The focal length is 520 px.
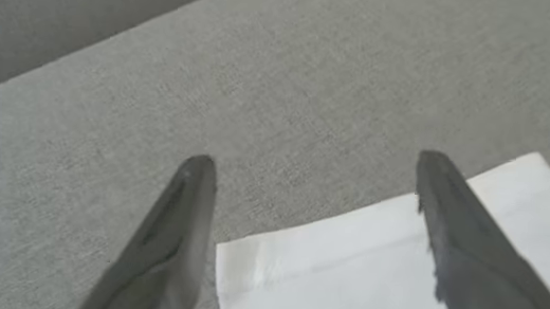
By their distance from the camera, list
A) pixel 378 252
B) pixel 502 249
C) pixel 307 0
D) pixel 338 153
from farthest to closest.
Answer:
1. pixel 307 0
2. pixel 338 153
3. pixel 378 252
4. pixel 502 249

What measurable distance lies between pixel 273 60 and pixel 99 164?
8.7 centimetres

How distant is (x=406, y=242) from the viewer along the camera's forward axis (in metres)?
0.18

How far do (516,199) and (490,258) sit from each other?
13.2 cm

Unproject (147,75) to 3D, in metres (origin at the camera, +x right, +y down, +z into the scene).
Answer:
(-0.058, -0.036, 0.240)

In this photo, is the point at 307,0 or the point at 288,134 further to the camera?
the point at 307,0

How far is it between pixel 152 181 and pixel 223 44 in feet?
0.26

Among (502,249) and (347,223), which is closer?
(502,249)

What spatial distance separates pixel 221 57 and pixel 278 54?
2.7cm

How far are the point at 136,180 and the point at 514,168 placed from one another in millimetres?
149

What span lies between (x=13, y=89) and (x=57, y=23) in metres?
0.10

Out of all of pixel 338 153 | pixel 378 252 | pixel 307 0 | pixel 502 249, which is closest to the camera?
pixel 502 249

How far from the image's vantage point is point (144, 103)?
0.23 metres

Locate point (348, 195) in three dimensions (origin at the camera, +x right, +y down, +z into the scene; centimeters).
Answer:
(2.8, 1.5, 19.7)

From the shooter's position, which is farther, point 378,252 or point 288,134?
point 288,134

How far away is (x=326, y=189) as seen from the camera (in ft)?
0.65

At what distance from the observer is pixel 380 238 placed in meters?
0.19

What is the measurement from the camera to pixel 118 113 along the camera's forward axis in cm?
22.6

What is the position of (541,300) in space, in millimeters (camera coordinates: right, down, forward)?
(36, 20, 69)

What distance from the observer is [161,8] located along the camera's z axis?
1.216 feet

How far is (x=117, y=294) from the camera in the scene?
0.251 feet

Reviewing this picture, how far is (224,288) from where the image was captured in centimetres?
18.2

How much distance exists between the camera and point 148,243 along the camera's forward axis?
8.5cm
